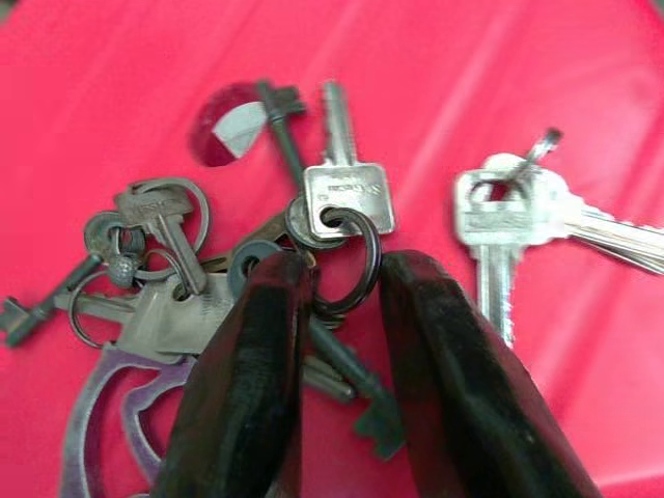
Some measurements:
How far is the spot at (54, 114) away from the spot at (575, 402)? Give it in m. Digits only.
0.201
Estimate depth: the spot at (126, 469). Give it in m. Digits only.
0.113
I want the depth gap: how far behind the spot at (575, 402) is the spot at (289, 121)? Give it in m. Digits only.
0.040
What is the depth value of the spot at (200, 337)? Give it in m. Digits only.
0.109
